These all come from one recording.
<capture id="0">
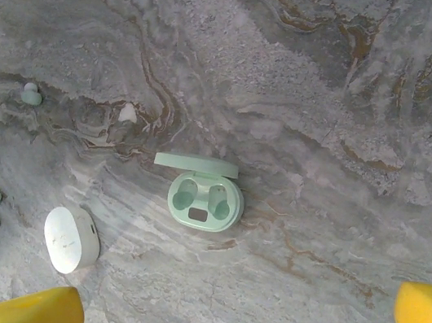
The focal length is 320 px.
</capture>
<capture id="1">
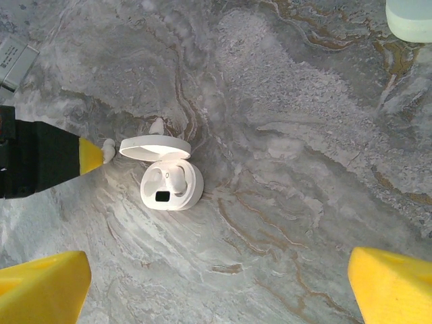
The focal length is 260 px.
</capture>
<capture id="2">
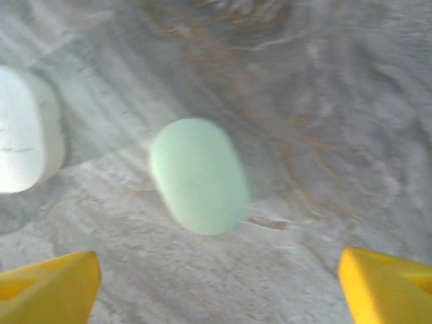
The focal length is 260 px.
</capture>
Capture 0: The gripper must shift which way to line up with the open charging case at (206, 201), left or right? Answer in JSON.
{"estimate": "left"}
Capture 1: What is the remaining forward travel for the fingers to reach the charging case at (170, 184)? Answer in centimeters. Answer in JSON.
{"estimate_cm": 10.2}
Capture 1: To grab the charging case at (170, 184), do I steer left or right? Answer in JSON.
{"estimate": "left"}
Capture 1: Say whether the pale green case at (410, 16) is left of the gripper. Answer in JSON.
{"estimate": false}
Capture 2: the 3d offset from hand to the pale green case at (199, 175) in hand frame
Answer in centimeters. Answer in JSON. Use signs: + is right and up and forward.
{"right_cm": -1.1, "up_cm": 0.1, "forward_cm": 6.3}
